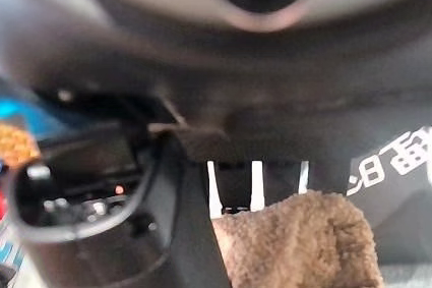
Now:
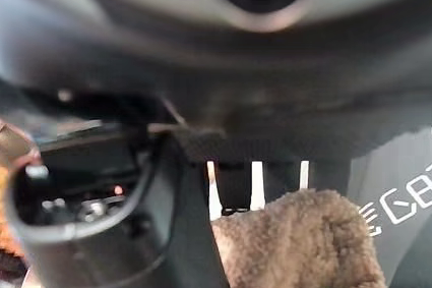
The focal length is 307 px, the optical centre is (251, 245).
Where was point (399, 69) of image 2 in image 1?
on the gripper
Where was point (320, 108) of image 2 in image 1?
on the gripper
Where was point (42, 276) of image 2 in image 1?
on the gripper
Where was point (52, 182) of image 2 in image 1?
on the gripper
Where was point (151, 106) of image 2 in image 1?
on the gripper
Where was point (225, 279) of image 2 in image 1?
on the gripper
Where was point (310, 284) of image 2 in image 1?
moved
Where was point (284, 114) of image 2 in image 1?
on the gripper
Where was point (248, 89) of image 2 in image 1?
on the gripper
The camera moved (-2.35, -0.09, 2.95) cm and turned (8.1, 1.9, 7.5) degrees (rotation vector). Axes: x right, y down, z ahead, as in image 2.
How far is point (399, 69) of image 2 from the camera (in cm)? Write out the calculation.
Match in image 1: it moves with the camera, so can't triangulate
Depth ~ 4.8 cm
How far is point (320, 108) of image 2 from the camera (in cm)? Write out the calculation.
Match in image 1: it moves with the camera, so can't triangulate
Depth ~ 5.2 cm
